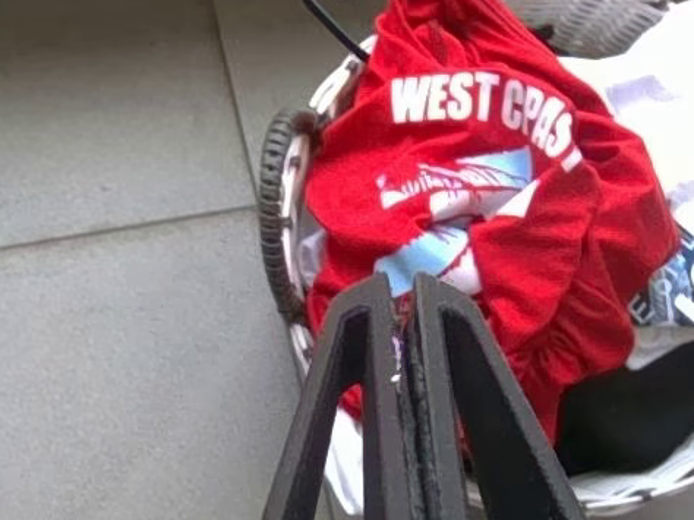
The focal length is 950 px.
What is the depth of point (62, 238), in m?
0.87
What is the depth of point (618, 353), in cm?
52.4
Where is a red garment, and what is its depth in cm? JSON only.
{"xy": [479, 173], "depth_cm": 51.1}
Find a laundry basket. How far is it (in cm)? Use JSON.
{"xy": [589, 12], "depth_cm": 65.1}
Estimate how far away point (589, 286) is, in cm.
49.9
